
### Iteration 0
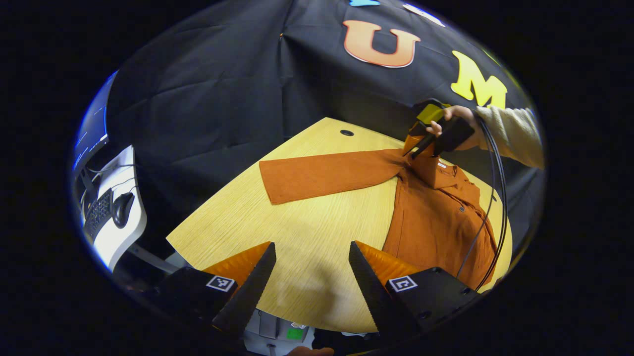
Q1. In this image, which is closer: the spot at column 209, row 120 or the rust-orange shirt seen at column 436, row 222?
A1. rust-orange shirt seen at column 436, row 222

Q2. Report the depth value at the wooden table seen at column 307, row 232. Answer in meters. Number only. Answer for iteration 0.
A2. 0.223

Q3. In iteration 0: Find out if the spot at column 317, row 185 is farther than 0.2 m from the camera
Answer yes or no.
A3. yes


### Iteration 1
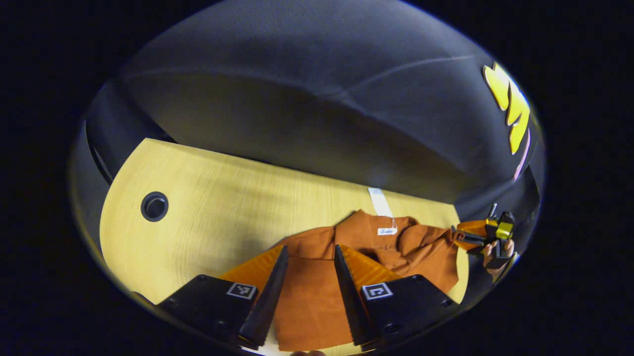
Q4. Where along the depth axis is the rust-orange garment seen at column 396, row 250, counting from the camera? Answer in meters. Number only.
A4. 0.238

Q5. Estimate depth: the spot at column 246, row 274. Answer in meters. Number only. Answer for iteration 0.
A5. 0.083

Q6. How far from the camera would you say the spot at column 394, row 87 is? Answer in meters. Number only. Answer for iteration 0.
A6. 0.438

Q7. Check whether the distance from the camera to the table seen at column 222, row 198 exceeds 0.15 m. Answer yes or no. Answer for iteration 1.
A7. yes

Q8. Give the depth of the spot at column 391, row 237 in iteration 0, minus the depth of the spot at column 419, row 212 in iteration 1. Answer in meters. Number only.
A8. -0.095

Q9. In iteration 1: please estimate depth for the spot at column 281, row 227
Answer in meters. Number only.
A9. 0.207

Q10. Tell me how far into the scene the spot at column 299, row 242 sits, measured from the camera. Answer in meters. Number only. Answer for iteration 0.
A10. 0.207

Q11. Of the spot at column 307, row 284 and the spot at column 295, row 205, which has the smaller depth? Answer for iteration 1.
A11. spot at column 307, row 284

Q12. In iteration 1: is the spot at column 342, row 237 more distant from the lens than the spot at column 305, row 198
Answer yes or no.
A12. no

